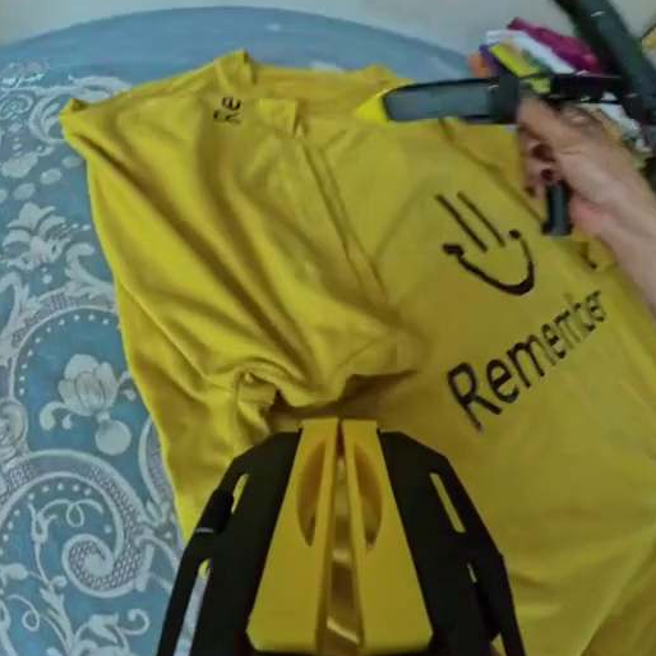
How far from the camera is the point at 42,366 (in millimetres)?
225

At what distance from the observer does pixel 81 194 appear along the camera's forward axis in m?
0.31

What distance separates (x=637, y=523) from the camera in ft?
1.01

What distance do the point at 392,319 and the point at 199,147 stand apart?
0.894ft

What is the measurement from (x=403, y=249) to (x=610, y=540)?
0.41m

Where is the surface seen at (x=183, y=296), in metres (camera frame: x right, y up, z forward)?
(-0.106, 0.027, 0.259)

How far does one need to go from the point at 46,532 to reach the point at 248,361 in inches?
7.29

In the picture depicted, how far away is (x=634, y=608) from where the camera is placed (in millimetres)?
246

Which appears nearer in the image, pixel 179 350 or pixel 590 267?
pixel 179 350

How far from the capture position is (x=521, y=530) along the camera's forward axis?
0.875ft

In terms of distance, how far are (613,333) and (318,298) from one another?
502mm

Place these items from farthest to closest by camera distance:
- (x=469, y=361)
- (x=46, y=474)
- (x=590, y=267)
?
(x=590, y=267)
(x=469, y=361)
(x=46, y=474)

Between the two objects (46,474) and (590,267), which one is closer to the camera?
(46,474)

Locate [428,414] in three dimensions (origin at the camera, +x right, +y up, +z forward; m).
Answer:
(0.088, -0.072, 0.298)

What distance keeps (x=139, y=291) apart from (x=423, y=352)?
246 millimetres

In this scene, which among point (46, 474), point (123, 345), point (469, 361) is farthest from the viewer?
point (469, 361)

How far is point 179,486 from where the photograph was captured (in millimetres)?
193

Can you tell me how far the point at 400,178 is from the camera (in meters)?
0.46

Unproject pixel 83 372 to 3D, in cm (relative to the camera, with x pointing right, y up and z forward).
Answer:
(-18.2, -2.2, 23.4)

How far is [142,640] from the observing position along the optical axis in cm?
15.1

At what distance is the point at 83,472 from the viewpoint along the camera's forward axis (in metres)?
0.20

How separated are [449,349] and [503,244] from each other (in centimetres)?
22.6
